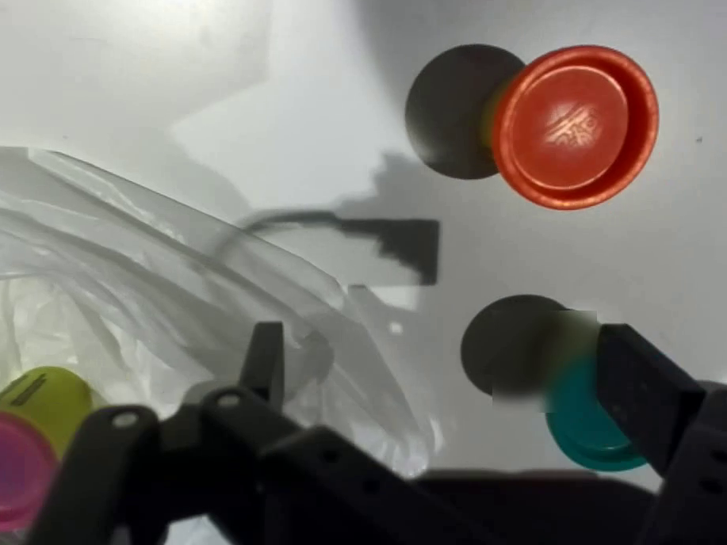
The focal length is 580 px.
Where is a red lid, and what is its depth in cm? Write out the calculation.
Position in the image: (573, 134)
Edge pixels: (494, 127), (657, 127)
Apparent span = 657 - 494 = 163 px
True span ~ 5.0 cm
Distance from the camera = focal length * true span / apparent span = 580 * 5.0 / 163 = 17.8 cm
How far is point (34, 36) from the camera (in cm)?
22.7
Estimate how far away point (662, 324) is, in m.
0.263
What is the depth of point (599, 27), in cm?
22.5
